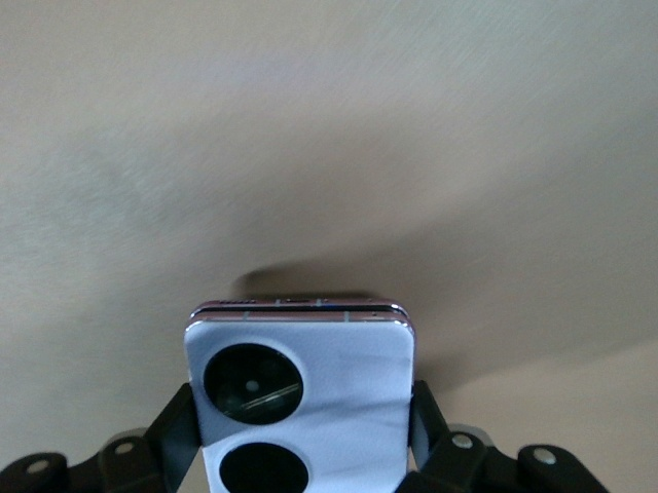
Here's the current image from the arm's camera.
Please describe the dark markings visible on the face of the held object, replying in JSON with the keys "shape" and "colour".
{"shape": "circle", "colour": "black"}
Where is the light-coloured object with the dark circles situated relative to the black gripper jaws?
Between the two jaws
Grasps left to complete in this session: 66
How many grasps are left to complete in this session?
66 grasps
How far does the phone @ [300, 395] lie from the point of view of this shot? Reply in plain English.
About 5.1 inches.
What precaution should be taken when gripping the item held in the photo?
Grip its sides gently and avoid the lenses
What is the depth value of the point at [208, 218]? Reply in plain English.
Roughly 5.6 inches.
